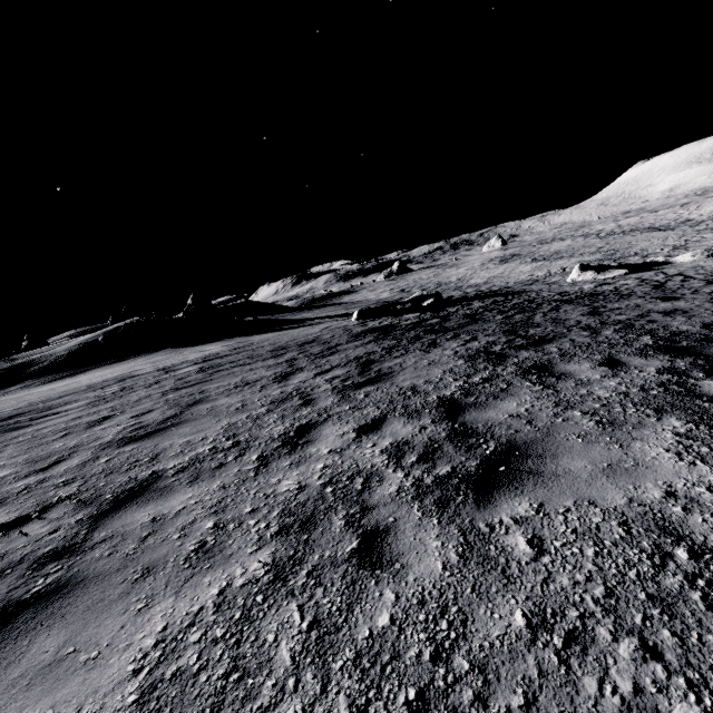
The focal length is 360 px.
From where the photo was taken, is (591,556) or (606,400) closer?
(591,556)

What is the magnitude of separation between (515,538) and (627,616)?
71cm

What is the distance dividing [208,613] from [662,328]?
9.41m

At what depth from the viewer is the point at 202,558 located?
2.84 metres

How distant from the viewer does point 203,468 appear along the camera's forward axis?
14.8ft

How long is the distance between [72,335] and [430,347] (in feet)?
243

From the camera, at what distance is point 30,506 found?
4320 millimetres

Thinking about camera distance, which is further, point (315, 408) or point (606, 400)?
point (315, 408)

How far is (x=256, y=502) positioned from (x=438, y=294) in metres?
24.4

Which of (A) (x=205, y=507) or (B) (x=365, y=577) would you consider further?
(A) (x=205, y=507)

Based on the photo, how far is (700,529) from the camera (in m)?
2.24

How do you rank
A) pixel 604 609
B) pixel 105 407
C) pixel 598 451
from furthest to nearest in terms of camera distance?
pixel 105 407
pixel 598 451
pixel 604 609

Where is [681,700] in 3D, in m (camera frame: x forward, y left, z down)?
(1.45, -1.32, 1.40)

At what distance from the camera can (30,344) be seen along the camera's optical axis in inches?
1750

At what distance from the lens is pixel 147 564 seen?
2889mm

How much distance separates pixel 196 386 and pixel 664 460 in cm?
1004

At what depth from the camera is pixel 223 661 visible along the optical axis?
6.43ft

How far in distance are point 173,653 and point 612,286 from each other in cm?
2198

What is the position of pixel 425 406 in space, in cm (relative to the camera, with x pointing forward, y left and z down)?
(531, -102, 74)

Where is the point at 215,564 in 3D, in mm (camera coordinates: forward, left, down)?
(2746, 1086, 1600)

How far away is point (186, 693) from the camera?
1.83 meters

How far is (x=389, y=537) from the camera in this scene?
2.69m

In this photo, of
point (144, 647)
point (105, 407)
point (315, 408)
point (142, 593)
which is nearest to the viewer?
point (144, 647)
